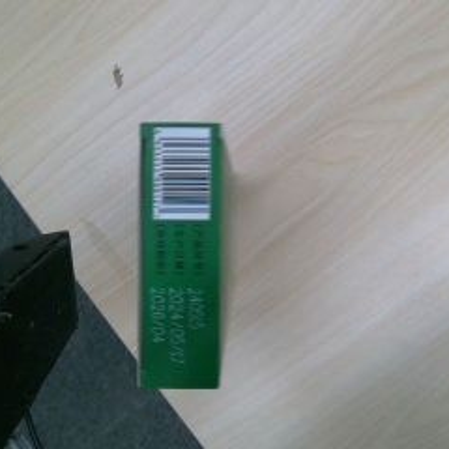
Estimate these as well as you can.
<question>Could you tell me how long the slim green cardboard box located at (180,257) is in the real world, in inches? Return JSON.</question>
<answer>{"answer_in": 3.6}</answer>
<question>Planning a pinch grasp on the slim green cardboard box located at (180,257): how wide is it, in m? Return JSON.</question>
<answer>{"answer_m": 0.027}</answer>
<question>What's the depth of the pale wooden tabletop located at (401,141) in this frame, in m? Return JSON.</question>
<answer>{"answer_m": 0.270}</answer>
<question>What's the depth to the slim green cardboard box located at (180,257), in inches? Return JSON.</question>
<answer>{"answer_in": 5.4}</answer>
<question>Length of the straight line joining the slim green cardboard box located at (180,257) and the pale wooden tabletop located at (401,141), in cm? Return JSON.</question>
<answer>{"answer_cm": 19.6}</answer>
